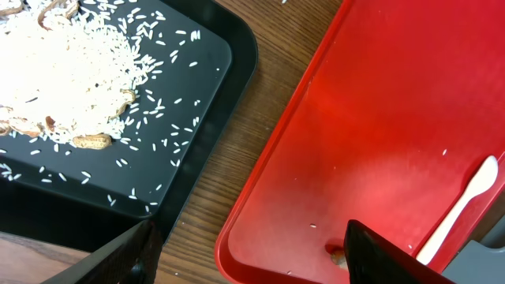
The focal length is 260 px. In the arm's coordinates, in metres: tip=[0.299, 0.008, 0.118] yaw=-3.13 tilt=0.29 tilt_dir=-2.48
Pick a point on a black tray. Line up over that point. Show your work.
Black tray: pixel (72, 220)
Where the gripper would land: (215, 140)
Offset right in the image ~ -0.110 m
Offset up in the image ~ -0.052 m
Image right, in the arm's axes = (cos(yaw), sin(yaw)) = (cos(-3.13), sin(-3.13)) = (-1.000, -0.012)
Image up, in the arm's axes = (-sin(yaw), cos(yaw)) = (0.012, -1.000)
Move = offset right * image right + offset up * image up = -0.110 * (-1.000, -0.012) + (-0.052) * (0.012, -1.000) = (0.109, 0.053) m
Goal = tip + move = (0.299, 0.008) + (0.109, 0.053) = (0.408, 0.061) m
Distance to move = sqrt(0.109**2 + 0.053**2) = 0.121 m
Lined up before the move (within 0.02 m)? 0.121 >= 0.02, so no
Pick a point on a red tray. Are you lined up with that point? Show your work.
Red tray: pixel (390, 129)
Where the gripper would land: (215, 140)
Offset right in the image ~ 0.173 m
Offset up in the image ~ 0.003 m
Image right, in the arm's axes = (cos(yaw), sin(yaw)) = (cos(-3.13), sin(-3.13)) = (-1.000, -0.012)
Image up, in the arm's axes = (-sin(yaw), cos(yaw)) = (0.012, -1.000)
Move = offset right * image right + offset up * image up = 0.173 * (-1.000, -0.012) + 0.003 * (0.012, -1.000) = (-0.173, -0.005) m
Goal = tip + move = (0.299, 0.008) + (-0.173, -0.005) = (0.126, 0.003) m
Distance to move = sqrt((-0.173)**2 + (-0.005)**2) = 0.173 m
Lined up (within 0.02 m)? 0.173 >= 0.02, so no
